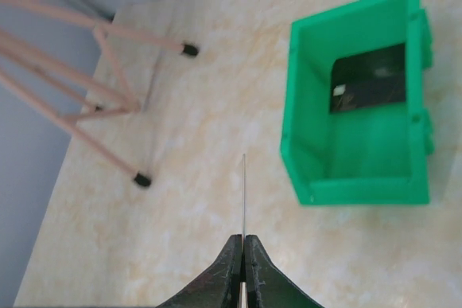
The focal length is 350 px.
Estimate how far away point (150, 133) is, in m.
0.563
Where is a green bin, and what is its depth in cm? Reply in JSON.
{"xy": [358, 143], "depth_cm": 35.8}
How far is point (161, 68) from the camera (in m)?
0.585
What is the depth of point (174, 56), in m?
0.574
